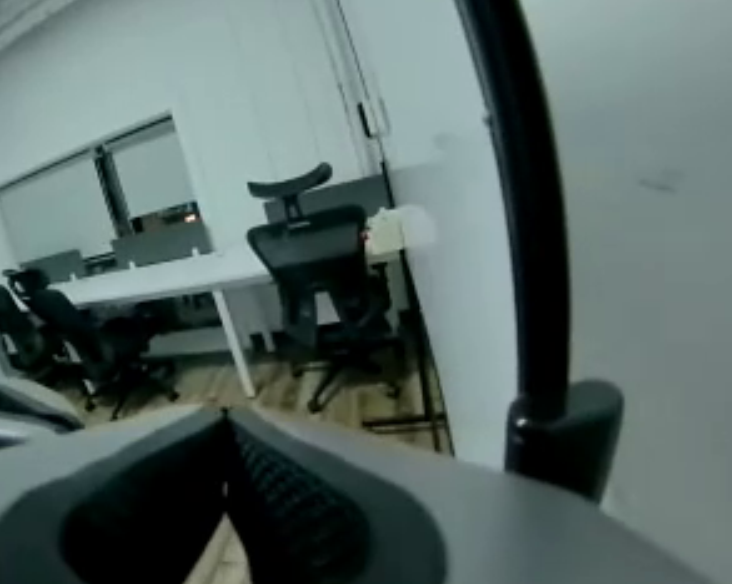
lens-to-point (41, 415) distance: 11 cm.
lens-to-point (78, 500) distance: 5 cm.
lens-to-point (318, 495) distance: 8 cm.
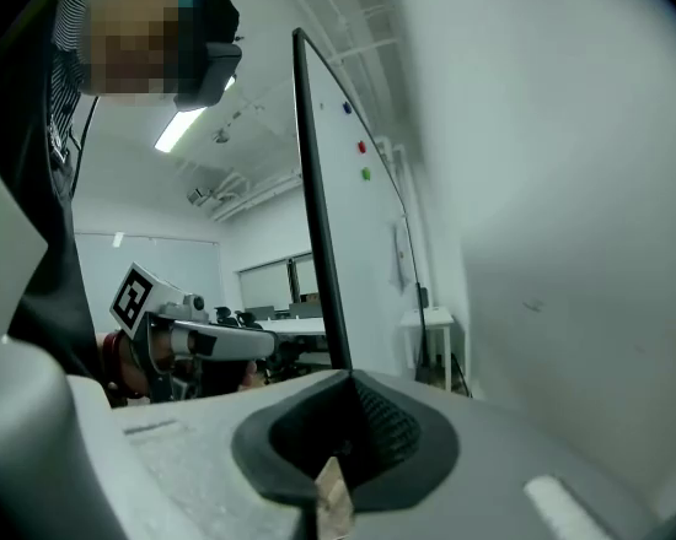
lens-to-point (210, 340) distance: 15 cm.
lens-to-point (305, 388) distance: 8 cm.
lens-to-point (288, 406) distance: 6 cm.
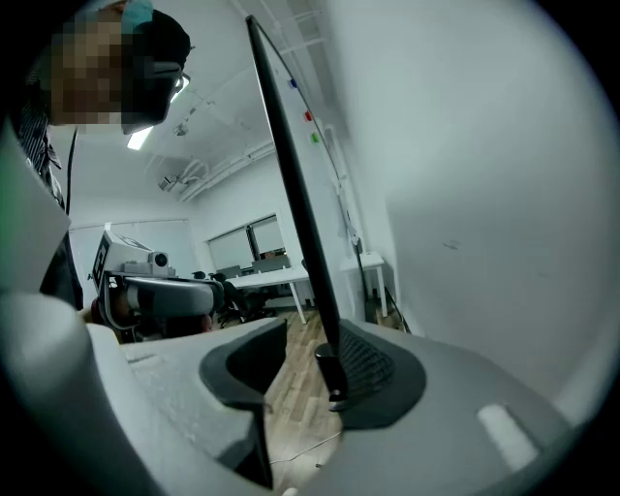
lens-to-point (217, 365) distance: 4 cm.
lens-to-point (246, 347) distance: 6 cm.
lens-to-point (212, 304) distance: 10 cm.
